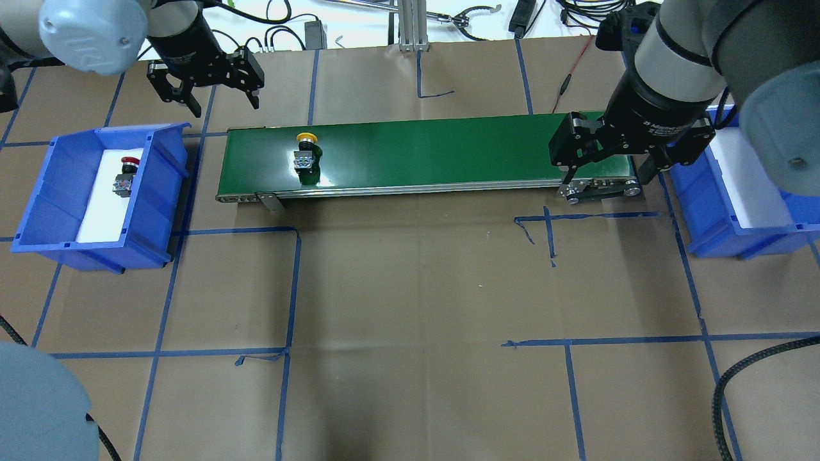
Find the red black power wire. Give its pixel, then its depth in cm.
(565, 84), 100.3 cm
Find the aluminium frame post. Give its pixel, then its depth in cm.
(412, 15), 97.8 cm
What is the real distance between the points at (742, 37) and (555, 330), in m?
0.608
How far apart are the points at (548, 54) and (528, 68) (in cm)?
6.2
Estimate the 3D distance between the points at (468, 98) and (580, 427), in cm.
69.0
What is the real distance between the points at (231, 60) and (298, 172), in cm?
27.8
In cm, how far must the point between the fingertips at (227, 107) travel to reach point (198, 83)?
7.0
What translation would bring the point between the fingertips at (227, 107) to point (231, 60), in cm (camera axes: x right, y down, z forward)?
4.1, -4.2, -8.7
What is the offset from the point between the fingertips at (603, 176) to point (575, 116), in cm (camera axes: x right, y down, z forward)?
-6.6, -4.8, -8.9
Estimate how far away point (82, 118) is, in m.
1.048
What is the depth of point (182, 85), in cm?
63.2
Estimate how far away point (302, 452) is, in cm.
72.4
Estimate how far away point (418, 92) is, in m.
1.025
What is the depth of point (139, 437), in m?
0.748
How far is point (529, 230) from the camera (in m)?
0.866
